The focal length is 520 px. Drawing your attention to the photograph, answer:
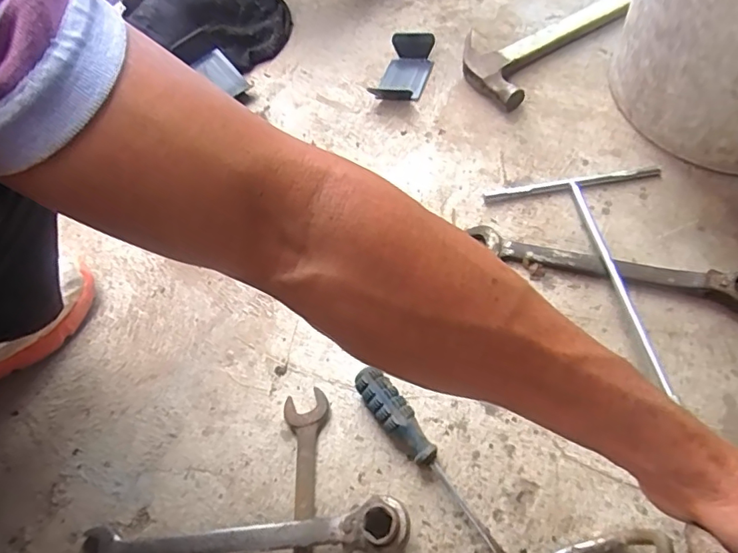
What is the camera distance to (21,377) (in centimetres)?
54.0

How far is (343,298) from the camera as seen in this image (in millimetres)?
256

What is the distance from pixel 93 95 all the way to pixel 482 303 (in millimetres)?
188

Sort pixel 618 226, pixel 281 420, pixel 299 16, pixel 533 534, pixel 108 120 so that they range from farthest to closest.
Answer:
1. pixel 299 16
2. pixel 618 226
3. pixel 281 420
4. pixel 533 534
5. pixel 108 120

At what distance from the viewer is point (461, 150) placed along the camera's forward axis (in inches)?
22.98

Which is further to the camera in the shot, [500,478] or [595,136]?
[595,136]

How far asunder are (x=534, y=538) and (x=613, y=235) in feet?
0.966

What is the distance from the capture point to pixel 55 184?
0.206 metres

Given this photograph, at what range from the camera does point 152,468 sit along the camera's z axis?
469 mm

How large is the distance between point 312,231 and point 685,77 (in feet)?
1.464

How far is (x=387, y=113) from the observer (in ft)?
2.114

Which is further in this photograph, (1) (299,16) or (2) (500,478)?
(1) (299,16)

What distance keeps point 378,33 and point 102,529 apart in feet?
2.225

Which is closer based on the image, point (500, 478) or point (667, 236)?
point (500, 478)

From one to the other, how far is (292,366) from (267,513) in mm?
128

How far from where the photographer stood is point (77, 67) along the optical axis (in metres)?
0.194

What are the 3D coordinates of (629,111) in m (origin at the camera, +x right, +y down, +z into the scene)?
(0.291, -0.184, 0.572)

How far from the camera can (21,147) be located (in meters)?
0.193

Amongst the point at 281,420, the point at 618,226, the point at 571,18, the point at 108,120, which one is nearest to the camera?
the point at 108,120

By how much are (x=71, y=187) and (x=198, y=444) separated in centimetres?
32.7

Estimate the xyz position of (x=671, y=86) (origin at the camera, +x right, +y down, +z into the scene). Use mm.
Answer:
(301, -189, 509)

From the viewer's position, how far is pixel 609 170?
54.6 cm

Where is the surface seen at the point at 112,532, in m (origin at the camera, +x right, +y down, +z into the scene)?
(-0.218, 0.218, 0.444)
